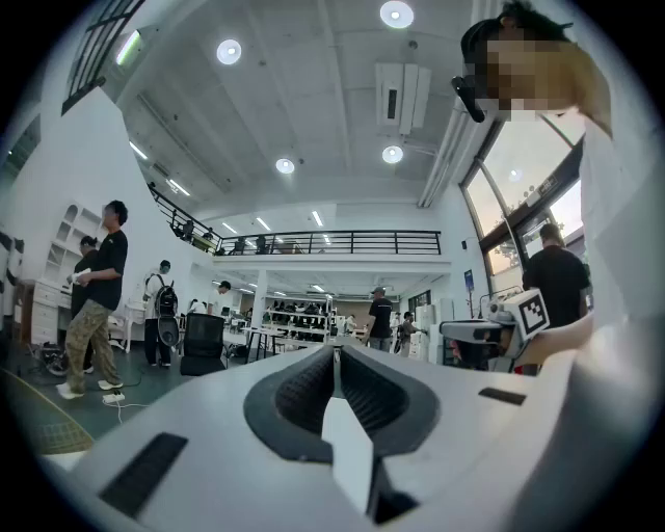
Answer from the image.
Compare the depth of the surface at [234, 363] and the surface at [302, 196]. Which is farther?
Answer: surface at [302, 196]
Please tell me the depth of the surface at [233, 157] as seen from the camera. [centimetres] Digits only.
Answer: 410
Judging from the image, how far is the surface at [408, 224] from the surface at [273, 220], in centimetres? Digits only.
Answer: 579
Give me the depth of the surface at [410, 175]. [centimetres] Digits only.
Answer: 458
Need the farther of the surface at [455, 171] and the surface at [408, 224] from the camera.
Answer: surface at [408, 224]
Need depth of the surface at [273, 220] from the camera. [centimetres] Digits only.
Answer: 694
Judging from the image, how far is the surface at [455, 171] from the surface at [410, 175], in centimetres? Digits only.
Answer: 163
